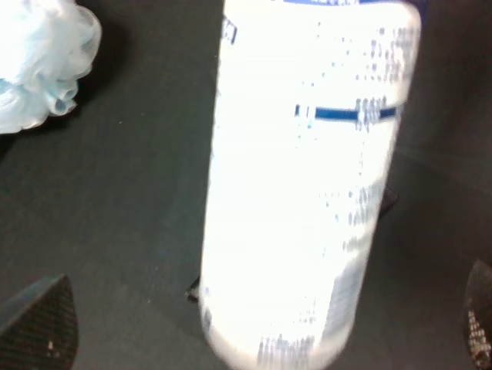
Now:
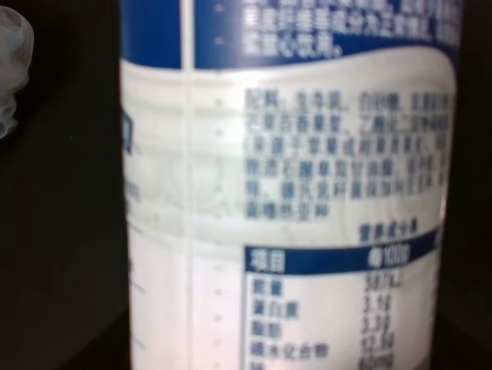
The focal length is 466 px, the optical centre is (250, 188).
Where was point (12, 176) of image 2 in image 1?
[66, 148]
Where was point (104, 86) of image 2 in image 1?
[153, 83]
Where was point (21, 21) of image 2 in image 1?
[93, 20]
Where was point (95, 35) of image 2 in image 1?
[150, 40]
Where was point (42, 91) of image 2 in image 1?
[99, 81]
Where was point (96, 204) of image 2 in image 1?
[135, 180]
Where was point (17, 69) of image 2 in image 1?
[84, 59]
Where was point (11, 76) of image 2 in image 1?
[78, 63]
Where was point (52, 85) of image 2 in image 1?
[109, 77]
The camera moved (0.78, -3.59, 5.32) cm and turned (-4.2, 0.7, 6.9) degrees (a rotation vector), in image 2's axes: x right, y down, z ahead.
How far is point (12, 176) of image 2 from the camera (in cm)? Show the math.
In image 1: (66, 148)
Lens distortion: small
Corrected for the turn = (66, 148) rotated by (4.2, -0.7, -6.9) degrees = (52, 136)
Parallax in x = 52 − 12 = 40 px
Pixels from centre = 52 − 250 = -198 px
Depth = (focal length × move right − pixels from centre × move ahead) ÷ parallax = (466 × 0.78 − (-198) × 5.32) ÷ 40 = (363.48 − (-1053.36)) ÷ 40 = 1416.84 ÷ 40 = 35.4 cm
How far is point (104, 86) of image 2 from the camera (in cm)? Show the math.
In image 1: (153, 83)
Lens distortion: small
Corrected for the turn = (153, 83) rotated by (4.2, -0.7, -6.9) degrees = (131, 59)
Parallax in x = 131 − 104 = 27 px
Pixels from centre = 131 − 250 = -119 px
Depth = (focal length × move right − pixels from centre × move ahead) ÷ parallax = (466 × 0.78 − (-119) × 5.32) ÷ 27 = (363.48 − (-633.08)) ÷ 27 = 996.56 ÷ 27 = 36.9 cm
